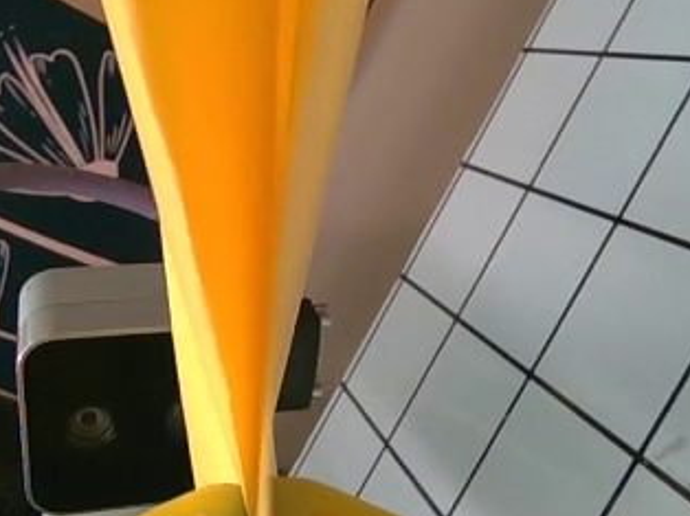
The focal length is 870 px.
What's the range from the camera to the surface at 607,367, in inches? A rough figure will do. 18 in.
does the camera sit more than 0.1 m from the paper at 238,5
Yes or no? No.
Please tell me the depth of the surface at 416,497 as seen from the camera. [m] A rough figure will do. 0.56 m.
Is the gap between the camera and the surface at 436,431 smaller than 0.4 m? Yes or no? No.
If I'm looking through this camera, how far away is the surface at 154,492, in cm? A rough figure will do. 18 cm.
